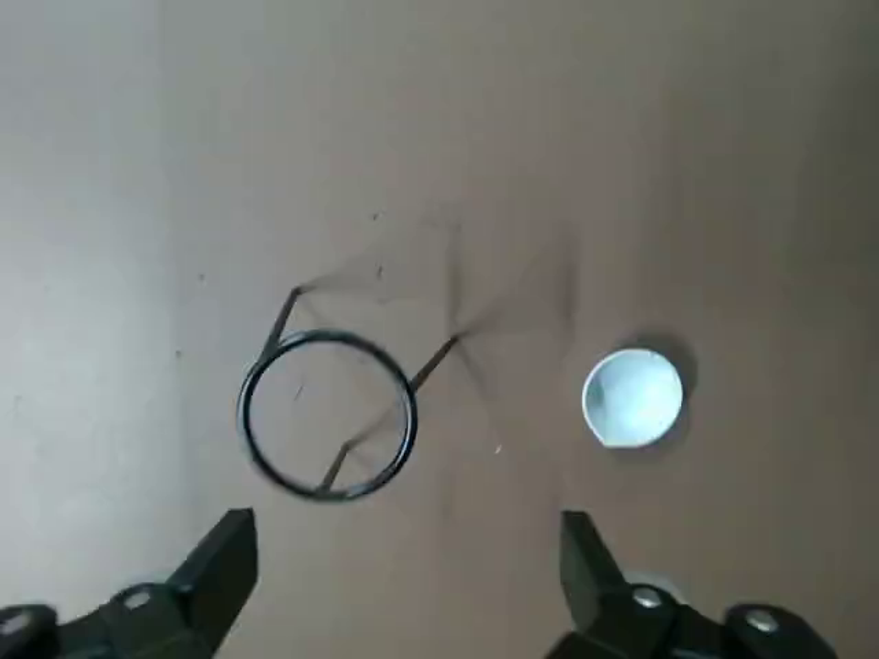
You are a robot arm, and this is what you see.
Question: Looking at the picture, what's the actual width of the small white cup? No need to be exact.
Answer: Best guess: 66mm.

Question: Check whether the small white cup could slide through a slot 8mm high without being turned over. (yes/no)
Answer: No

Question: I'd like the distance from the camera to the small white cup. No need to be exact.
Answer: The depth is 361mm.

